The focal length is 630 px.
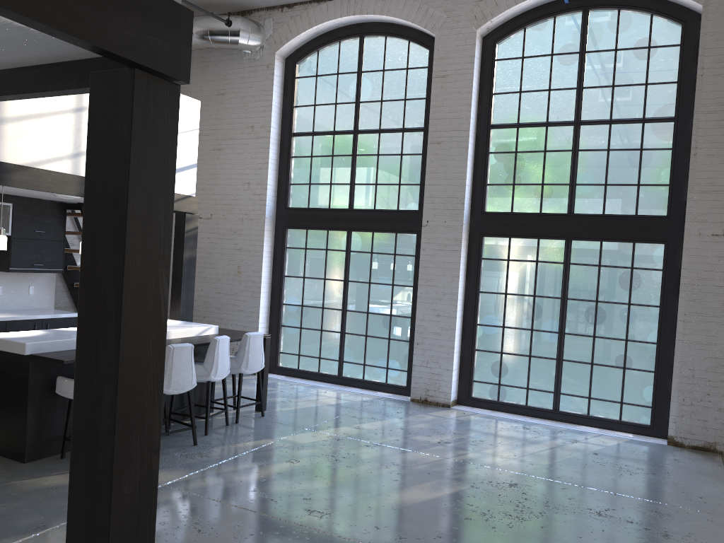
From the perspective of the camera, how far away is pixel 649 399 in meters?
7.19

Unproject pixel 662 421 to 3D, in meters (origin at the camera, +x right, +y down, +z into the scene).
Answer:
(3.39, 1.59, 7.07)

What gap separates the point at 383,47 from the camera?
8726 mm

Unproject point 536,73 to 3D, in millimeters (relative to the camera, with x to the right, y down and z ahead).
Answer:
(2172, -2573, 7780)

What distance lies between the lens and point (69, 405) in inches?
202

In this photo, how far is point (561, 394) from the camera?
7615 mm

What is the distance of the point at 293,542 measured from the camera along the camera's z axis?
12.7 ft

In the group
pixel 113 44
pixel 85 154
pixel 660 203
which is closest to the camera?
pixel 113 44

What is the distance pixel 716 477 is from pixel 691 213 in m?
2.72

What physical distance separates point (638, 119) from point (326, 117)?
4197 millimetres

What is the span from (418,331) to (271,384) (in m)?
2.19

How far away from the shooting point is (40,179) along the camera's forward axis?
5491 mm

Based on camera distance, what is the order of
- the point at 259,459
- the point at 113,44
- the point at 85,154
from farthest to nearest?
the point at 85,154 > the point at 259,459 > the point at 113,44

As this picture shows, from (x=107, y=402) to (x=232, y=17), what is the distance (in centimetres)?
856

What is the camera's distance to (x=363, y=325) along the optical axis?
29.0 ft

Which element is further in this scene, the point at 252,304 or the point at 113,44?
the point at 252,304

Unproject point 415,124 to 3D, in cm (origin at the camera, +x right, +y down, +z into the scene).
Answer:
(72, -212, 851)

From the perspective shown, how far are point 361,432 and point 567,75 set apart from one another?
4.90 meters

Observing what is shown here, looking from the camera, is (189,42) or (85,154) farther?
(85,154)

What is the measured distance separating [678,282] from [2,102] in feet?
22.7

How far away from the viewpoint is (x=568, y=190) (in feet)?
24.9

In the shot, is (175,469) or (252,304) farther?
(252,304)

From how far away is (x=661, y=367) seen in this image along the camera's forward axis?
23.2 ft
